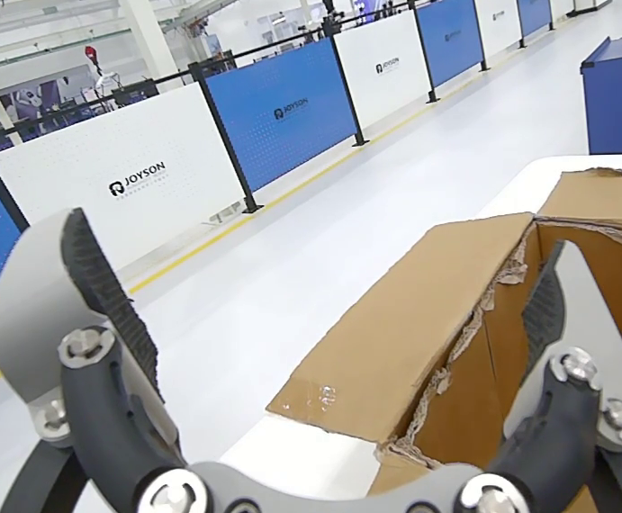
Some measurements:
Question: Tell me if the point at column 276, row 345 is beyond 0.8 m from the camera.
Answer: Yep

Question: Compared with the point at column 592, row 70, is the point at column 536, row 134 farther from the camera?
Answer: Yep

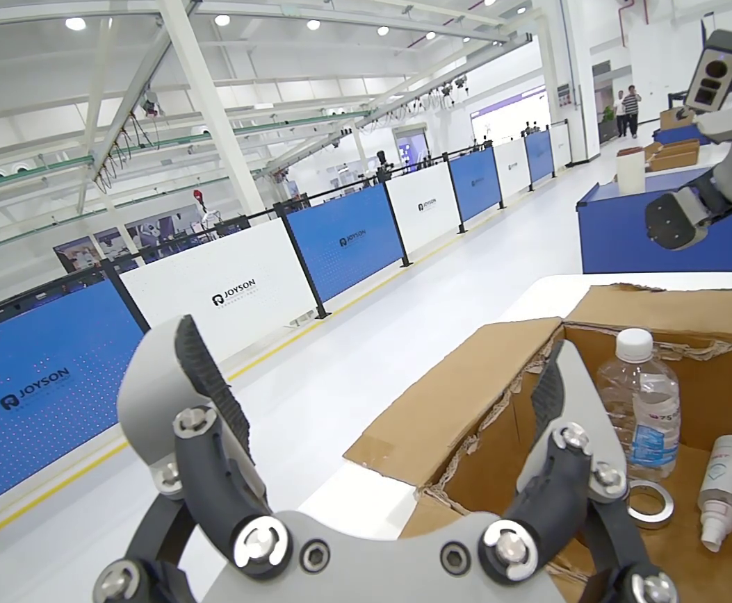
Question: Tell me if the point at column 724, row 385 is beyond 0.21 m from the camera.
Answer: Yep

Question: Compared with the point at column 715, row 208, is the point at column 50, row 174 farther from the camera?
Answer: Yep

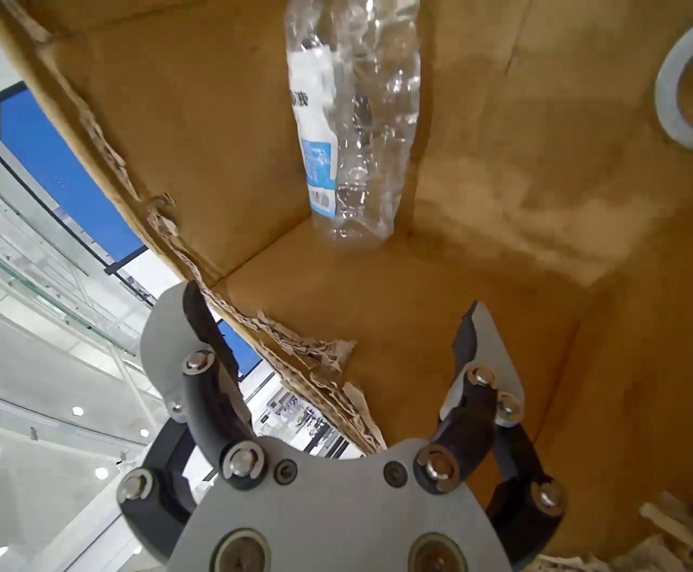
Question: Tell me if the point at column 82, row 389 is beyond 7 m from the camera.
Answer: Nope

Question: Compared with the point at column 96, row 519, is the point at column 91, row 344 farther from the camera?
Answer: Yep

